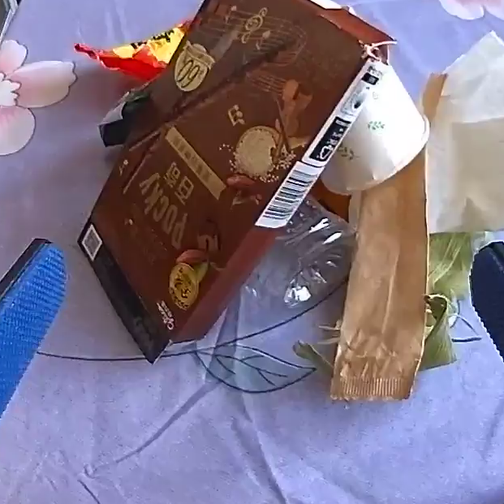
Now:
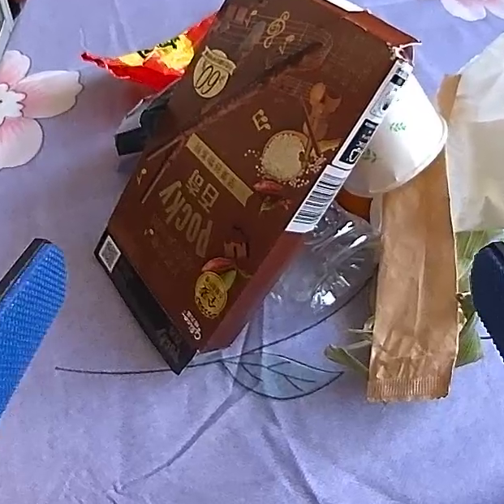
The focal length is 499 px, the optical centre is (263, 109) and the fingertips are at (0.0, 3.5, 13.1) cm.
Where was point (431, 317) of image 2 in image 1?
[399, 318]
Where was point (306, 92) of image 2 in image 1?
[279, 88]
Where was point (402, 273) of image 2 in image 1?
[375, 272]
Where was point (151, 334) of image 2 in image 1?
[128, 323]
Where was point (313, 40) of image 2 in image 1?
[288, 37]
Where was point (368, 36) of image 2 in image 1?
[341, 34]
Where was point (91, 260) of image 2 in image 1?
[74, 247]
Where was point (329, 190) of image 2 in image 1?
[299, 186]
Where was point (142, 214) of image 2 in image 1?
[123, 204]
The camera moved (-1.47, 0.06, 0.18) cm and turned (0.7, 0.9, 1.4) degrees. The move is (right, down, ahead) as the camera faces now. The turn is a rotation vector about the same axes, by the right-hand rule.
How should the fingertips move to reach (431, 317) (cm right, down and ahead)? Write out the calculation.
In image 1: (399, 318)
Lens distortion: too large to triangulate
Estimated depth ≈ 19.0 cm
Right of the camera ≈ 7.1 cm
Down from the camera ≈ 8.8 cm
Offset = (right, down, depth) - fingertips = (7.1, 8.8, 19.0) - (0.0, 3.5, 13.1) = (7.1, 5.3, 5.9) cm
Between the fingers? no
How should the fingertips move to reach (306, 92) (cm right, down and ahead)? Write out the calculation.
In image 1: (279, 88)
Lens distortion: small
Without the rotation = (279, 88) rotated by (-0.7, -0.9, -1.4) degrees = (271, 94)
Shift in x = 271 - 306 = -35 px
Pixels from centre = 271 - 263 = 8 px
Depth = (focal length · move right - pixels from centre · move ahead) / shift = (499 · (-1.47) - 8 · 0.18) / (-35) = (-733.53 - 1.44) / (-35) = -734.97 / (-35) = 21.0 cm
Right of the camera = (x - centre x) · depth / focal length = (306 - 263) · 21.0 / 499 = 1.8 cm
Down from the camera = (y - centre y) · depth / focal length = (92 - 109) · 21.0 / 499 = -0.7 cm
Offset = (right, down, depth) - fingertips = (1.8, -0.7, 21.0) - (0.0, 3.5, 13.1) = (1.8, -4.2, 7.9) cm
Between the fingers? no
